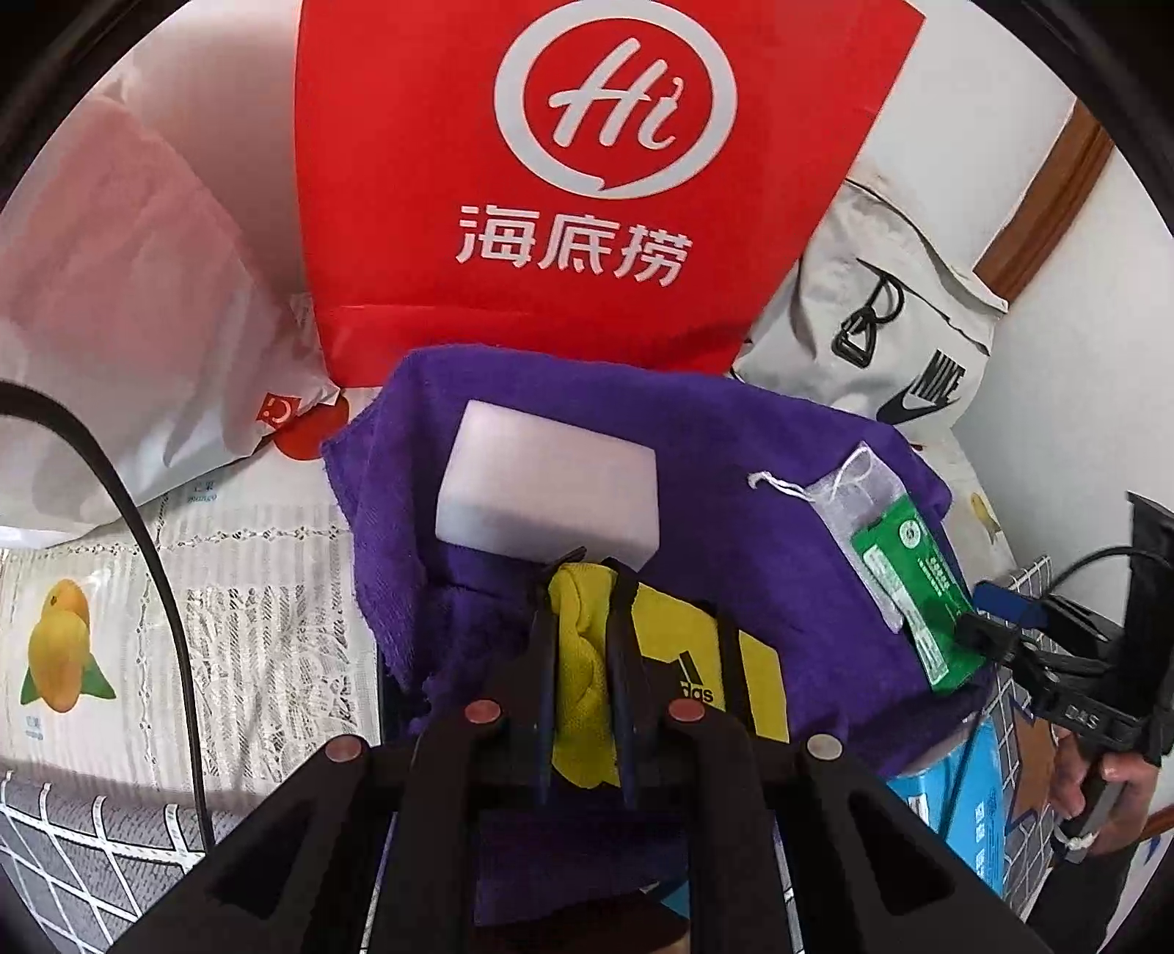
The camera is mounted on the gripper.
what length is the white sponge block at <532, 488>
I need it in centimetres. ~8.0cm
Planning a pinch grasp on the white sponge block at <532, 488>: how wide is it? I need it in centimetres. ~5.5cm
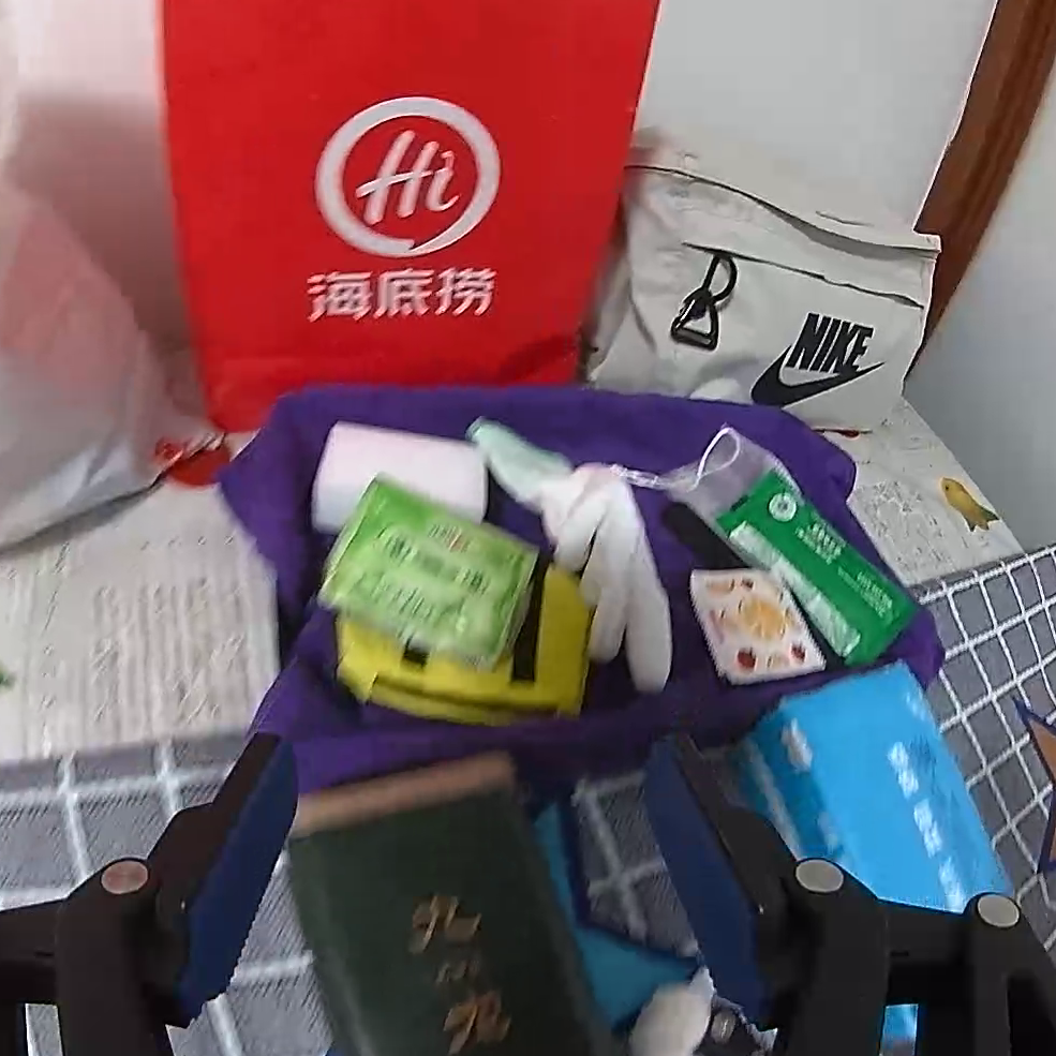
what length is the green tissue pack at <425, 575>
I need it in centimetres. ~7.8cm
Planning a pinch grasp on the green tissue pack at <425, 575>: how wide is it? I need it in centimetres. ~5.4cm
